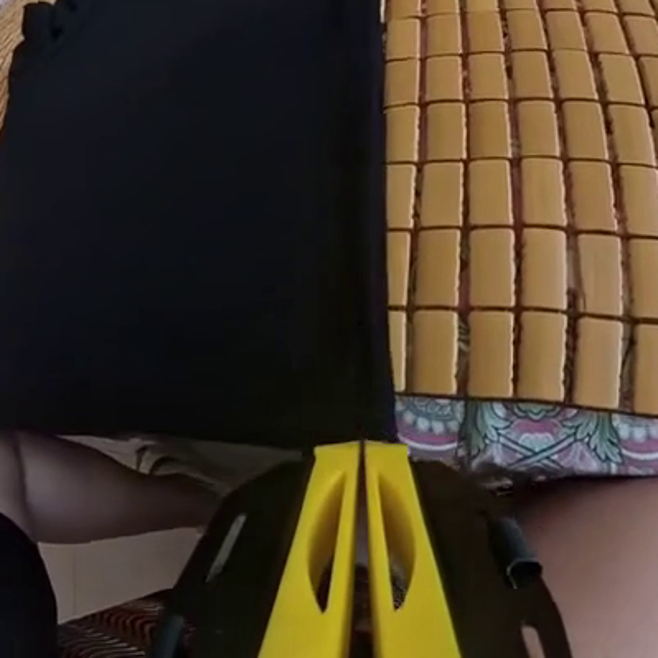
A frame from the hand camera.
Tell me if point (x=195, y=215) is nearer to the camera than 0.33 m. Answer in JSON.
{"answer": true}
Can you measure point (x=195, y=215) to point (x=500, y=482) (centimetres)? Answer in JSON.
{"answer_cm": 20.7}
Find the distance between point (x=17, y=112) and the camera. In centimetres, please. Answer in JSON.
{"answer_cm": 38.2}
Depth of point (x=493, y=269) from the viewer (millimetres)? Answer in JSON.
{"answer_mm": 177}
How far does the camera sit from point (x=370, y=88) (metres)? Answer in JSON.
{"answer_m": 0.222}
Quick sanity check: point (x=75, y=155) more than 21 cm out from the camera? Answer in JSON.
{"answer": true}
